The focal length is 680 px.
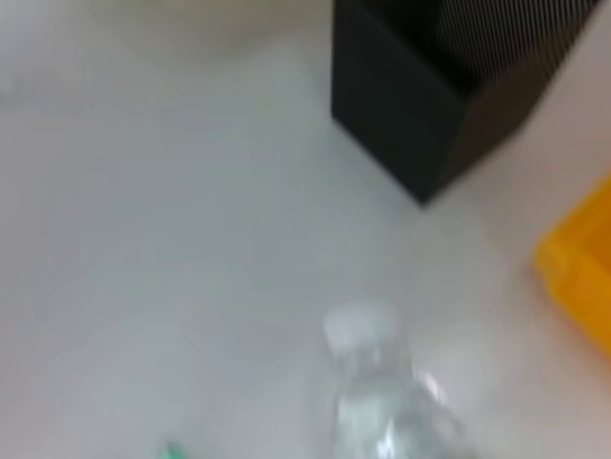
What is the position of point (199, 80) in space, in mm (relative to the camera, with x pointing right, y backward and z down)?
(-56, -363, -78)

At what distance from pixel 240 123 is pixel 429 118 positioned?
0.12 m

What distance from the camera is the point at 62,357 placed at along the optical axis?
0.32 metres

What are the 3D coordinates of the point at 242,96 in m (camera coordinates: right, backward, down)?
(-0.033, -0.359, -0.069)

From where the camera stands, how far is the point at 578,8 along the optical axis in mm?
275

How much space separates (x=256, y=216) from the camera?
1.100 feet

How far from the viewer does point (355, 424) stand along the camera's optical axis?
0.30 metres

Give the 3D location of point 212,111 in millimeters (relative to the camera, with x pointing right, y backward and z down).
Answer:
(-48, -356, -61)

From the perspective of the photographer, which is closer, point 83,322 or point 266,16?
point 83,322

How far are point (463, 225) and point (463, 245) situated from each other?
0.41 inches

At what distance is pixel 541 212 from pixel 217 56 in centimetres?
18.6

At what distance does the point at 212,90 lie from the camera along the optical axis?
0.36m

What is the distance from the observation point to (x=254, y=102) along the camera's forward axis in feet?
1.17

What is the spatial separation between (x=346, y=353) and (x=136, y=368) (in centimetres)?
9.6

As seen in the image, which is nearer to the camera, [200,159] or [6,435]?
[6,435]

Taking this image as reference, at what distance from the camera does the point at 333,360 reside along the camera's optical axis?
310 millimetres

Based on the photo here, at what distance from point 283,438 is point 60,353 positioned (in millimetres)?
109

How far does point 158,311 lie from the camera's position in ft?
1.05

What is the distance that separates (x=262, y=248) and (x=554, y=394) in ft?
0.49

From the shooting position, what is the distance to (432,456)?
0.965 feet
